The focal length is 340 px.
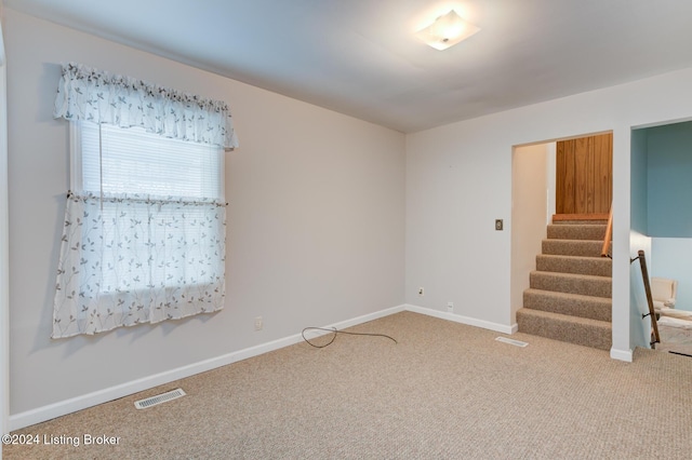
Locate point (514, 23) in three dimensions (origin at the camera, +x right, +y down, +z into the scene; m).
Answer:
(1.01, -1.24, 2.05)

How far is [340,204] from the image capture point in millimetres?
3869

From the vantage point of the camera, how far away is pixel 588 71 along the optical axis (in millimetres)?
2736

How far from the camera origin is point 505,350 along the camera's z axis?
128 inches

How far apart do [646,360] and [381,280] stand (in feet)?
8.66

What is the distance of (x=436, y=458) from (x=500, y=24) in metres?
2.49

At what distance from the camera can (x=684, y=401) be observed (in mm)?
2293

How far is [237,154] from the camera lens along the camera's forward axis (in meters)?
2.96

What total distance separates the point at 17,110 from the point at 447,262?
409 cm

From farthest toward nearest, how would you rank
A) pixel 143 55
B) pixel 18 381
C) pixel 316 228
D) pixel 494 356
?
1. pixel 316 228
2. pixel 494 356
3. pixel 143 55
4. pixel 18 381

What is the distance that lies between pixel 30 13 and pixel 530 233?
4881 mm

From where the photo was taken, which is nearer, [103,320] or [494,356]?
[103,320]

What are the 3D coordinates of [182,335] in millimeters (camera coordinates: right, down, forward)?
(-1282, 825, 2672)

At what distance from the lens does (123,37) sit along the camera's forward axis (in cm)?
227

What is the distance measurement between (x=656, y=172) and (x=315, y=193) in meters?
4.27

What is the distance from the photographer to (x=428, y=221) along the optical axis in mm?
4473

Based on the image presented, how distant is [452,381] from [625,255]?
6.34 ft

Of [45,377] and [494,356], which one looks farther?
[494,356]

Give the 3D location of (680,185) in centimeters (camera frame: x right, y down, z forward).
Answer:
(404, -54, 412)

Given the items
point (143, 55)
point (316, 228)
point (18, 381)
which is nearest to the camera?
point (18, 381)

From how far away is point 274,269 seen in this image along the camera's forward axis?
10.7ft

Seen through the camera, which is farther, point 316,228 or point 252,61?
point 316,228

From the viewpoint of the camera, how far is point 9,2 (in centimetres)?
192
